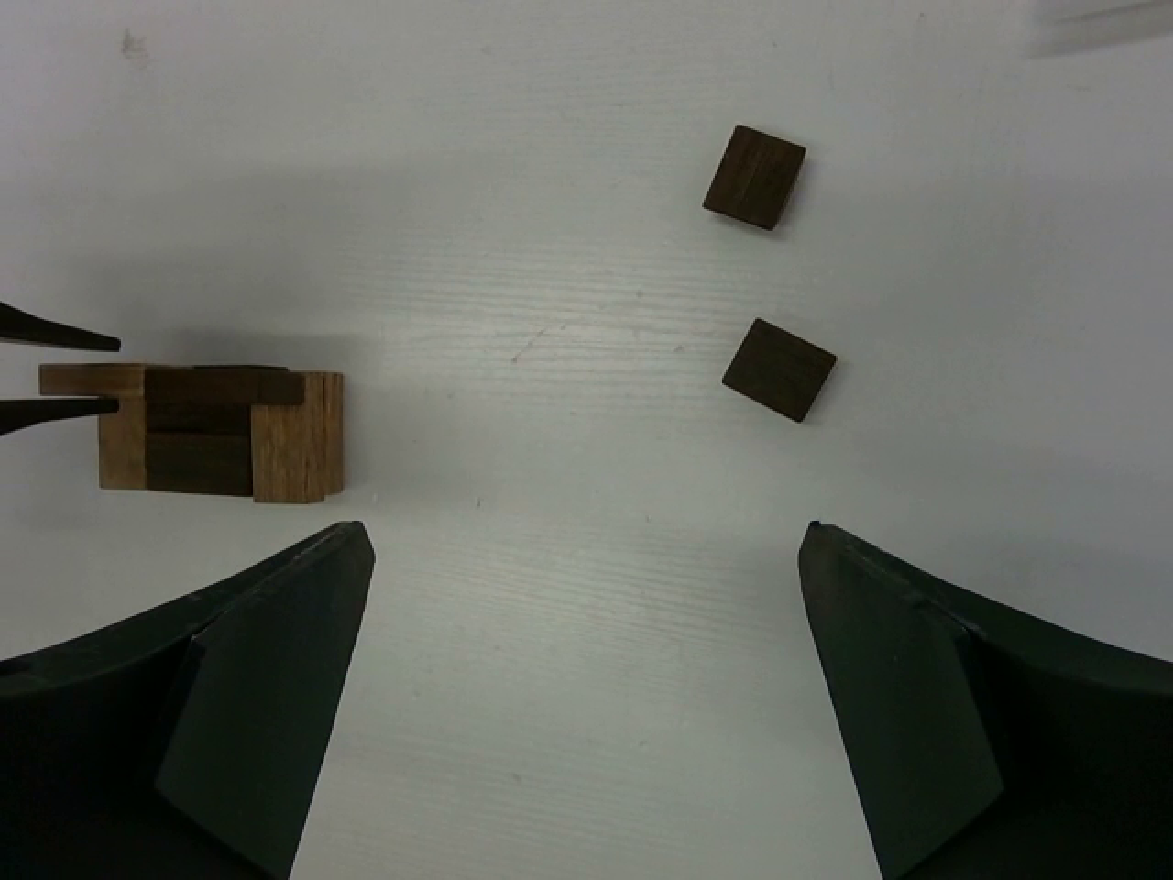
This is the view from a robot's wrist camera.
[INFO] gripper opening for the small dark block near (779, 371): 3 centimetres
[INFO] camera range to the small dark block near (779, 371): 28 centimetres
